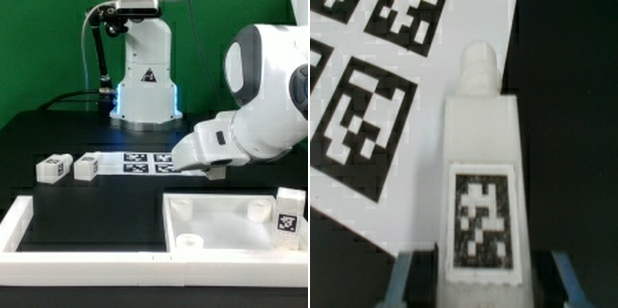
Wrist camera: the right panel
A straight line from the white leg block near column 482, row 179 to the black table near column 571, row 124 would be 8 cm long.
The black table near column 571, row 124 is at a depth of 12 cm.
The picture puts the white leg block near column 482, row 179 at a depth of 7 cm.
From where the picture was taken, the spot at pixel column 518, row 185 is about 7 cm away.
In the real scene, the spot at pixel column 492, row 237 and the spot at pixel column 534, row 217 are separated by 5 cm, point to point.
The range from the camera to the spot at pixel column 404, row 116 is 13 cm.
